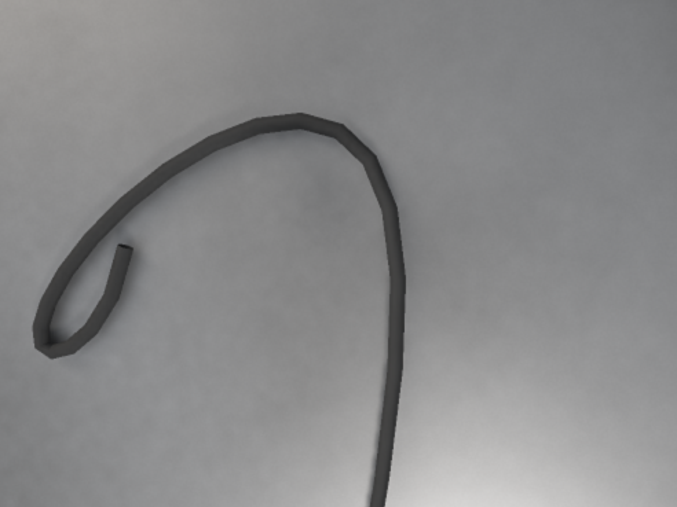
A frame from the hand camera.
The distance between the lens and the spot at column 431, row 313 is 22 cm.
The segment joining the spot at column 2, row 142 and the spot at column 431, row 313 has a length of 16 cm.
In this image, the depth of the spot at column 424, row 39 is roughly 21 cm.
In this image, the depth of the spot at column 202, row 396 is roughly 23 cm.
Measured from the camera, the spot at column 2, row 142 is 23 cm away.
The camera is separated from the spot at column 172, row 329 by 23 cm.
Relative to the camera, the spot at column 244, row 452 sits at a depth of 23 cm.
